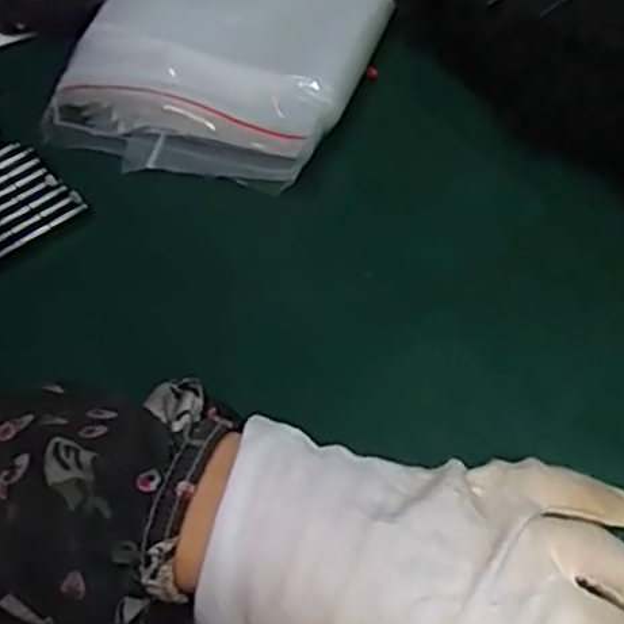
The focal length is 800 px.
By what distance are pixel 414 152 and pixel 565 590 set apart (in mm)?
222

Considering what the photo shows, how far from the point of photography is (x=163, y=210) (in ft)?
1.225

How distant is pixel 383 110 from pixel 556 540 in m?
0.235

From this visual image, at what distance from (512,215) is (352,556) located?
197mm

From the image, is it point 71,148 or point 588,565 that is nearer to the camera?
point 588,565

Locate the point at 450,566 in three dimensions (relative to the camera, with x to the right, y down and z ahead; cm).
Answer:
(4.0, 7.2, 22.3)

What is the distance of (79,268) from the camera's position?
37.3 cm

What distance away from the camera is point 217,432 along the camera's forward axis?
24.9cm

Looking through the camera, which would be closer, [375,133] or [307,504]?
[307,504]

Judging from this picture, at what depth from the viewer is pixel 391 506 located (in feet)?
0.780

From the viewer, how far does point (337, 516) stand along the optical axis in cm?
23.0

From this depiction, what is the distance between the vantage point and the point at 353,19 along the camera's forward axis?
0.399 metres

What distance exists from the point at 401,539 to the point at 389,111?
233 millimetres

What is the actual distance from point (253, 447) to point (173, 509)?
0.096 feet

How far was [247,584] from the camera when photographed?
0.721 ft

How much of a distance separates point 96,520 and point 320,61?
242mm

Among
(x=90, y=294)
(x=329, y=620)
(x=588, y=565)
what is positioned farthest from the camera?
(x=90, y=294)

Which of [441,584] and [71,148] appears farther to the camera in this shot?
[71,148]

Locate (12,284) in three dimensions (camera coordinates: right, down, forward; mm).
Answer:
(-128, -12, 368)

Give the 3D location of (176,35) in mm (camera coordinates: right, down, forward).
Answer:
(-60, -127, 377)

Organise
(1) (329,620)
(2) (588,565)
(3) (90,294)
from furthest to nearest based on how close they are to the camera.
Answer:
1. (3) (90,294)
2. (2) (588,565)
3. (1) (329,620)

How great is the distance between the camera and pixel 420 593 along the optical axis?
0.710 feet

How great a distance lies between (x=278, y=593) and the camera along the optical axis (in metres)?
0.216
